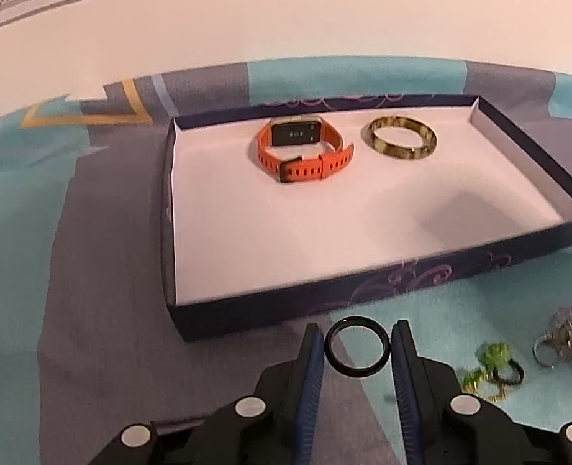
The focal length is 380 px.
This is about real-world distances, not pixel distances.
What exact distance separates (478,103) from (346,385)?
0.313m

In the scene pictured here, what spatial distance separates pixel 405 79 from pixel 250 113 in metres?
0.187

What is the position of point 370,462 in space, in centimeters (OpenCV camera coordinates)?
(3.3, 10.0, 14.1)

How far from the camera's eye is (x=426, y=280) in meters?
0.199

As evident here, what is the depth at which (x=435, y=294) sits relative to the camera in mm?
204

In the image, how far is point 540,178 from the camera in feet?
0.893

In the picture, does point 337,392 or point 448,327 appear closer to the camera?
point 337,392

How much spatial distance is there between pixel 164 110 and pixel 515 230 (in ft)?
1.072

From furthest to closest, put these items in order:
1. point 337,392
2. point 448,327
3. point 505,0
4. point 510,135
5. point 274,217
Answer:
point 505,0, point 510,135, point 274,217, point 448,327, point 337,392

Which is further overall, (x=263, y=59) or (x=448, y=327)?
(x=263, y=59)

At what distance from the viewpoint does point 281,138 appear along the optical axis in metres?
0.302

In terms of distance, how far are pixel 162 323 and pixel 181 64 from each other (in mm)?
260

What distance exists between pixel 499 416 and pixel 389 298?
0.138 m

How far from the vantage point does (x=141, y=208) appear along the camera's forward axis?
261 mm

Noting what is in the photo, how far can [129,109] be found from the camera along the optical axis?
33.7 centimetres

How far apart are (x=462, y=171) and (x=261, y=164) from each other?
163 mm

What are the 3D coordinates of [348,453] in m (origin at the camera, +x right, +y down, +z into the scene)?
(0.024, 0.096, 0.145)

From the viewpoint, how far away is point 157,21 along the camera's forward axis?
12.15 inches

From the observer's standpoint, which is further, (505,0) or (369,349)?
(505,0)

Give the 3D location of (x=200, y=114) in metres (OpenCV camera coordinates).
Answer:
(-0.072, -0.095, 0.299)

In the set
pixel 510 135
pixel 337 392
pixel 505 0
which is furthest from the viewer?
pixel 505 0

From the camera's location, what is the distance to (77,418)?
0.501ft

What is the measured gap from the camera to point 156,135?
33.6cm
